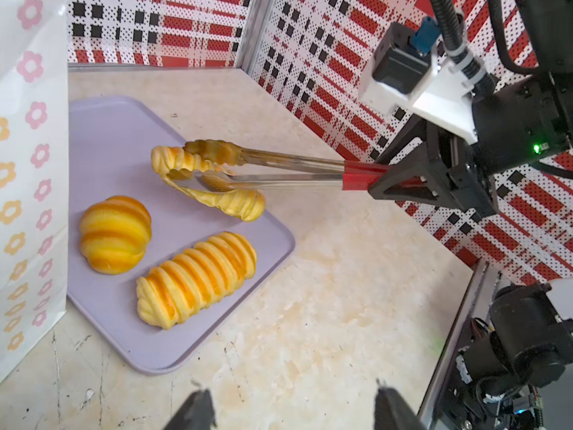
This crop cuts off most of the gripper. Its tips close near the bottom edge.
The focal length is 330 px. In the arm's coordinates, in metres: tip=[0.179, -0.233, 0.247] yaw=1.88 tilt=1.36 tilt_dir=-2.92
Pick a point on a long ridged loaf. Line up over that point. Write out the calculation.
Long ridged loaf: pixel (196, 278)
Where the gripper would land: below the image
Error right in the image ≈ -0.025 m
Error up in the image ≈ 0.189 m
Image right, in the arm's axes = (cos(yaw), sin(yaw)) = (cos(1.88), sin(1.88)) = (-0.304, 0.953)
Image up, in the arm's axes = (-sin(yaw), cos(yaw)) = (-0.953, -0.304)
Move = error right × image right + error up × image up = -0.025 × (-0.304, 0.953) + 0.189 × (-0.953, -0.304) = (-0.173, -0.081) m
Target = tip + move = (0.179, -0.233) + (-0.173, -0.081) = (0.006, -0.314) m
Length of the move = √((-0.173)² + (-0.081)²) = 0.191 m
Already lined up (within 0.02 m)? 0.191 ≥ 0.02, so no
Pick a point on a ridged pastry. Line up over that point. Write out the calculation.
Ridged pastry: pixel (239, 204)
Where the gripper would land: below the image
Error right in the image ≈ 0.001 m
Error up in the image ≈ 0.273 m
Image right, in the arm's axes = (cos(yaw), sin(yaw)) = (cos(1.88), sin(1.88)) = (-0.304, 0.953)
Image up, in the arm's axes = (-sin(yaw), cos(yaw)) = (-0.953, -0.304)
Move = error right × image right + error up × image up = 0.001 × (-0.304, 0.953) + 0.273 × (-0.953, -0.304) = (-0.260, -0.082) m
Target = tip + move = (0.179, -0.233) + (-0.260, -0.082) = (-0.081, -0.315) m
Length of the move = √((-0.260)² + (-0.082)²) = 0.273 m
Already lined up (within 0.02 m)? 0.273 ≥ 0.02, so no
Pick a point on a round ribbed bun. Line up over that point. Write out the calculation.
Round ribbed bun: pixel (115, 234)
Where the gripper would land: below the image
Error right in the image ≈ -0.113 m
Error up in the image ≈ 0.212 m
Image right, in the arm's axes = (cos(yaw), sin(yaw)) = (cos(1.88), sin(1.88)) = (-0.304, 0.953)
Image up, in the arm's axes = (-sin(yaw), cos(yaw)) = (-0.953, -0.304)
Move = error right × image right + error up × image up = -0.113 × (-0.304, 0.953) + 0.212 × (-0.953, -0.304) = (-0.168, -0.172) m
Target = tip + move = (0.179, -0.233) + (-0.168, -0.172) = (0.011, -0.405) m
Length of the move = √((-0.168)² + (-0.172)²) = 0.240 m
Already lined up (within 0.02 m)? 0.240 ≥ 0.02, so no
